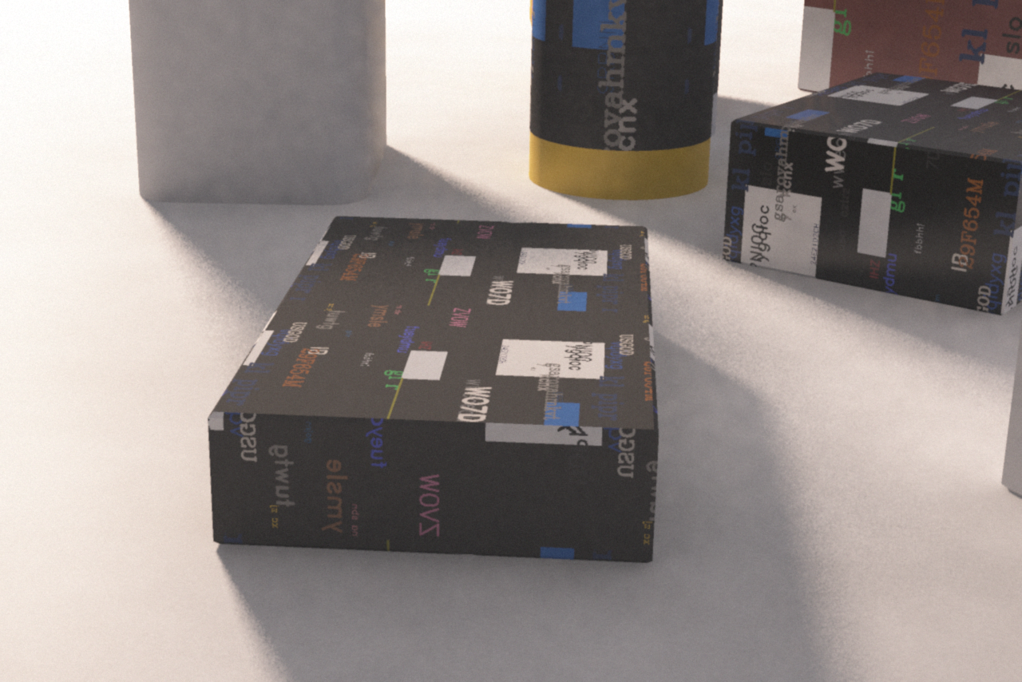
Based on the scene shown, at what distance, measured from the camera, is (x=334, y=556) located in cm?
27.1

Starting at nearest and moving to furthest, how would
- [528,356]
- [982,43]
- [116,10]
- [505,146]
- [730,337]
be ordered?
[528,356] → [730,337] → [505,146] → [982,43] → [116,10]

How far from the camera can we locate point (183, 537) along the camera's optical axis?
0.277 m

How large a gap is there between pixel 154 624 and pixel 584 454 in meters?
0.071

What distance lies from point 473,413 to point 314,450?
0.086 feet

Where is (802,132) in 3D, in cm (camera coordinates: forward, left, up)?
(41.4, -7.3, 5.2)

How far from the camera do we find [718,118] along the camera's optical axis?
613 millimetres

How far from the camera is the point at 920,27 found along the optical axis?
62.5 cm

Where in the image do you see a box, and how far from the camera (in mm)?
(449,396), 275 mm

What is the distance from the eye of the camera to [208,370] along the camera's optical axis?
0.352m

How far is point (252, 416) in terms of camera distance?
10.48 inches

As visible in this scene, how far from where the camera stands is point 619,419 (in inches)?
10.50

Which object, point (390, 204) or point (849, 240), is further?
point (390, 204)

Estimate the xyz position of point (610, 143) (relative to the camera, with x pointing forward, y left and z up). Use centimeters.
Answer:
(49.1, -2.9, 5.8)

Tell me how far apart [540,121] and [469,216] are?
46mm

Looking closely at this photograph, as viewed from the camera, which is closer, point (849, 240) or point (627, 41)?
point (849, 240)

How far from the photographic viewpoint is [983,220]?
39.3 cm

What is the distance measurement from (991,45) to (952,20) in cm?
1.8
